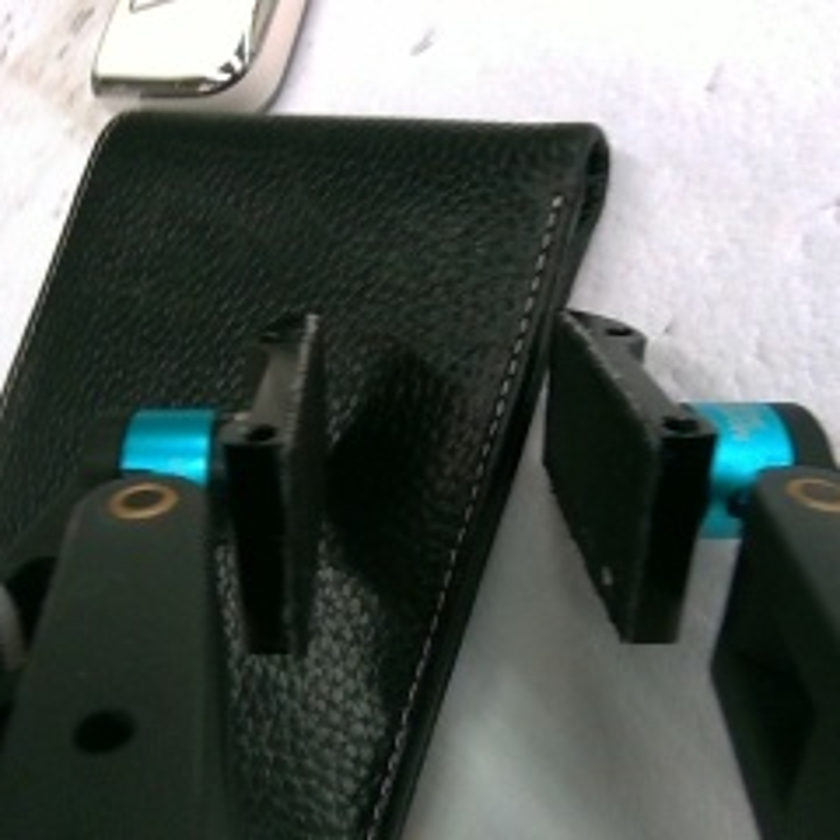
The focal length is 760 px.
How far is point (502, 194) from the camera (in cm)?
10.5
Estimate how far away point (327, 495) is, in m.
0.104
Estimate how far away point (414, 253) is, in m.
0.109
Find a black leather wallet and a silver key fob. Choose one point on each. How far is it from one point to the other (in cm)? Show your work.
Black leather wallet: at (397, 225), depth: about 11.1 cm
Silver key fob: at (194, 54), depth: about 14.6 cm
Gap in the image plane: about 5.7 cm
Depth gap = 14.6 - 11.1 = 3.5 cm
Straight-line distance = sqrt(gap in the image plane^2 + depth gap^2) = sqrt(5.7^2 + 3.5^2) = 6.7 cm
